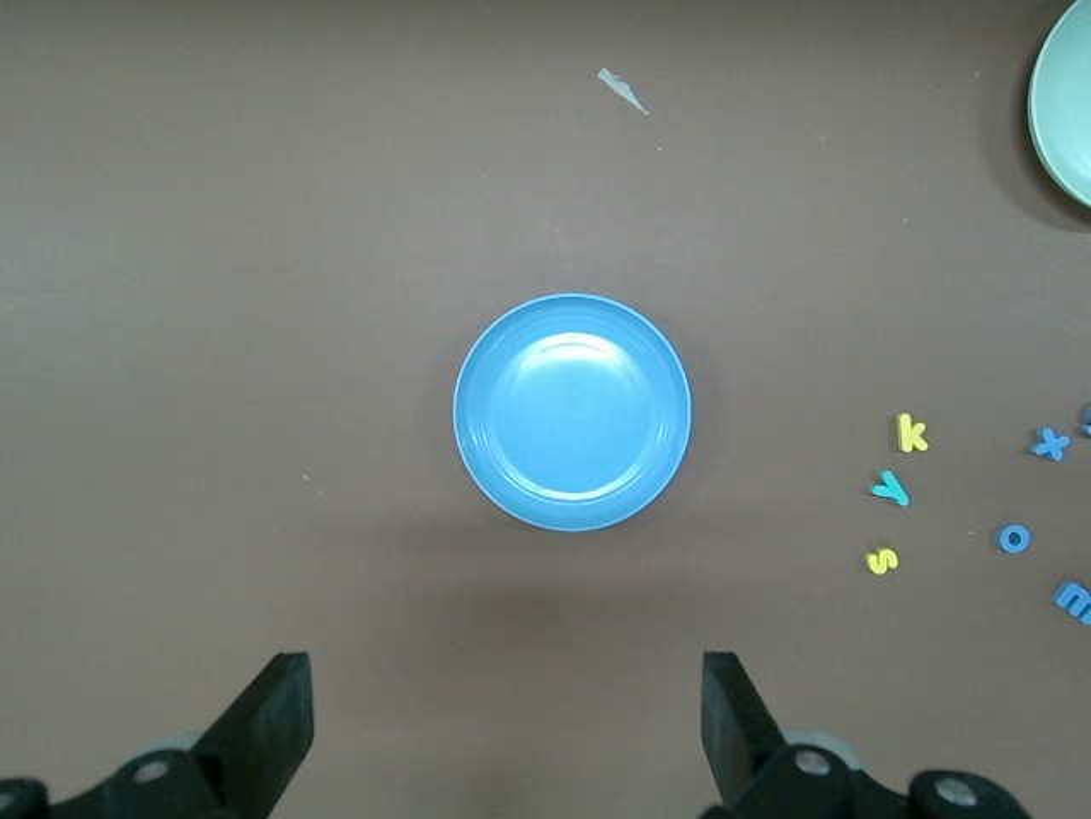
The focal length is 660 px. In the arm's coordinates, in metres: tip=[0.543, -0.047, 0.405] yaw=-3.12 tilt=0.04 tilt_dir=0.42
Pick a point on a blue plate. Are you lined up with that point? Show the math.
Blue plate: pixel (573, 412)
Where the gripper would land: (556, 440)
Gap right in the image ≈ 0.015 m
Gap up in the image ≈ 0.025 m
Image right, in the arm's axes = (cos(yaw), sin(yaw)) = (cos(-3.12), sin(-3.12)) = (-1.000, -0.022)
Image up, in the arm's axes = (-sin(yaw), cos(yaw)) = (0.022, -1.000)
Move = gap right * image right + gap up * image up = 0.015 * (-1.000, -0.022) + 0.025 * (0.022, -1.000) = (-0.014, -0.025) m
Target = tip + move = (0.543, -0.047) + (-0.014, -0.025) = (0.529, -0.072) m
Distance to move = sqrt((-0.014)^2 + (-0.025)^2) = 0.029 m
Lined up (within 0.02 m)? 0.029 >= 0.02, so no
